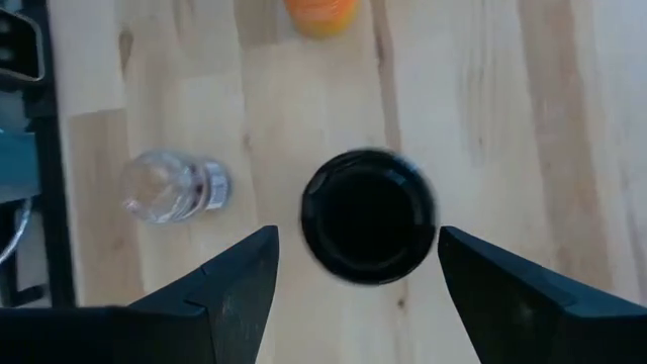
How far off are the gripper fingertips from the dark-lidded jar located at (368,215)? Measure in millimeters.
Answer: approximately 10 mm
